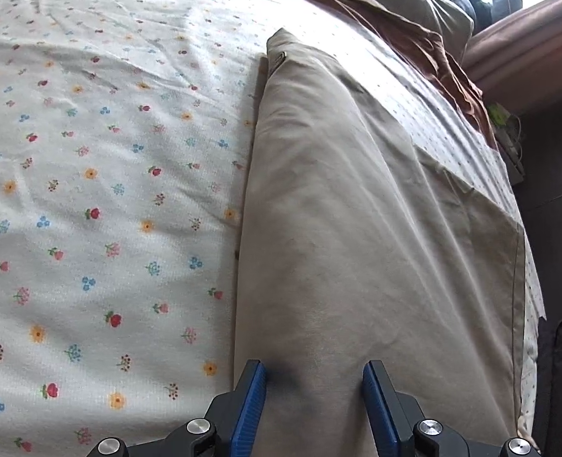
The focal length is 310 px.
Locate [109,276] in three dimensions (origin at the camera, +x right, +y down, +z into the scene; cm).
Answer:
(-8.2, 1.9, 12.8)

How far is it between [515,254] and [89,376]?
0.386m

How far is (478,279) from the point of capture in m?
0.235

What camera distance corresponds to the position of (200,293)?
0.493 ft

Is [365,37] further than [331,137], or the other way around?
[365,37]

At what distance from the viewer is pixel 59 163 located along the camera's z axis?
13.7 cm

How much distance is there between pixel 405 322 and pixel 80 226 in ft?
0.571

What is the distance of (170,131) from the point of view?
0.187 m

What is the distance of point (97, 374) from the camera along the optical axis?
0.342 ft

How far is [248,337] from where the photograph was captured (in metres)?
0.131

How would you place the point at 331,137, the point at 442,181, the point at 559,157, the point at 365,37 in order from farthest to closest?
the point at 559,157, the point at 365,37, the point at 442,181, the point at 331,137

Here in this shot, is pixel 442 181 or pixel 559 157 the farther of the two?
pixel 559 157

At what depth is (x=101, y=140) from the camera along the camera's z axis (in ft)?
0.521

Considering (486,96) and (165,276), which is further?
(486,96)

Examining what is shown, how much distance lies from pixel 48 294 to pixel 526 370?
22.34 inches

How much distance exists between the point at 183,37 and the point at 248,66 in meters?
0.071

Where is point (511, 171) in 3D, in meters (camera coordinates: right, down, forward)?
(1.181, -0.367, 1.272)

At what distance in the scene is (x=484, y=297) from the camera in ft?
0.730

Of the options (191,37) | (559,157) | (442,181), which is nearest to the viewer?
(191,37)

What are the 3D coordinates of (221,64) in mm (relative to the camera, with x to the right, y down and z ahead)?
(-55, -151, 249)

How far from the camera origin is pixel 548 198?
45.28 inches

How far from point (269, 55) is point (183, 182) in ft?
0.533

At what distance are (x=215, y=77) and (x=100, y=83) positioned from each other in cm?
9.5
